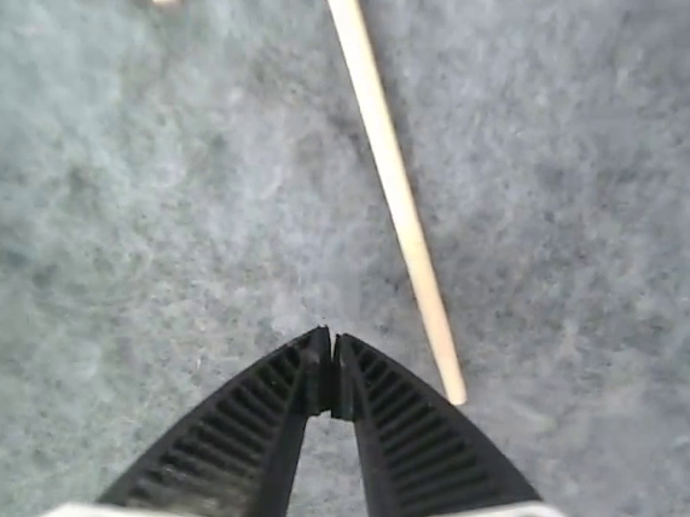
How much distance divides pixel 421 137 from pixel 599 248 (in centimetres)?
5.0

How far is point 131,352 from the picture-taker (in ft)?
0.455

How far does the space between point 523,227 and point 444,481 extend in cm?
6.4

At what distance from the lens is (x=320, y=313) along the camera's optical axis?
0.134 metres

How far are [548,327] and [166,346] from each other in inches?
3.73

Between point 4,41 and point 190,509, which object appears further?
point 4,41

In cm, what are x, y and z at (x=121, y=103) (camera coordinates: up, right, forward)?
(3.3, -4.8, 12.1)

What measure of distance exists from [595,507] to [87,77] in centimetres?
16.6

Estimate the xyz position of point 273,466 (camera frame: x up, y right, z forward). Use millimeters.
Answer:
(-35, -12, 92)

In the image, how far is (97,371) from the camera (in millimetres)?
141

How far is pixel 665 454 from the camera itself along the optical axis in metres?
0.142

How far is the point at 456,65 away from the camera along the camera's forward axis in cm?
11.5

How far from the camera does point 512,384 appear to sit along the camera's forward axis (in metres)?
0.138

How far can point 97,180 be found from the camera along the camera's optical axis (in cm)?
12.6

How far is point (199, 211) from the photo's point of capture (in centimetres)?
12.7
